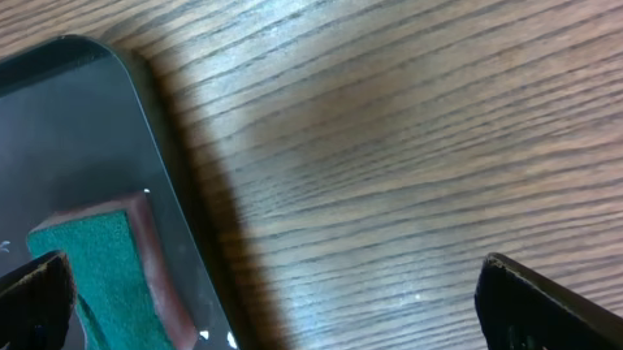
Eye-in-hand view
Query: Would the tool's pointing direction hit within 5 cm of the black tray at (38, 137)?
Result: no
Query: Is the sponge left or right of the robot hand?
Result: left
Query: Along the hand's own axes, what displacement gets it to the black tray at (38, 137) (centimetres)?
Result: left: 12.6 cm / down: 3.0 cm / forward: 12.7 cm
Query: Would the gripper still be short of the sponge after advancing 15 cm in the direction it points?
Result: no
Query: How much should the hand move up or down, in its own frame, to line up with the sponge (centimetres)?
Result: down: 10.7 cm
